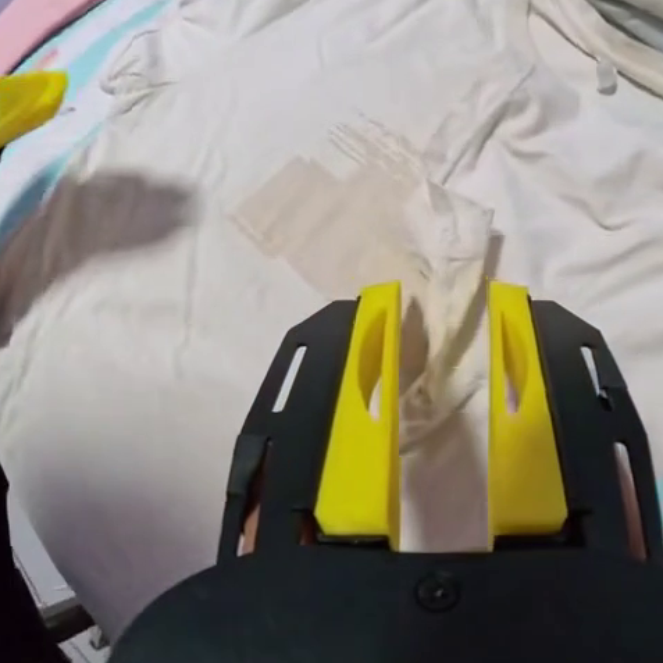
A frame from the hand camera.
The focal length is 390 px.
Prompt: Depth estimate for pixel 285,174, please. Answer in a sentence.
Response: The distance from the camera to pixel 285,174 is 20.6 cm.

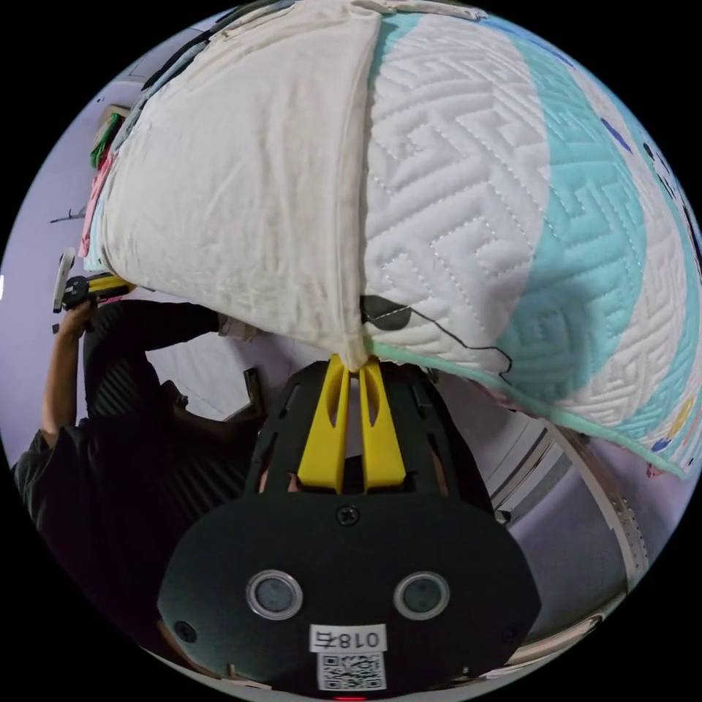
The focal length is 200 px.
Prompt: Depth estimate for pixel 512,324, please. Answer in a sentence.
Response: The distance from the camera to pixel 512,324 is 6.5 cm.

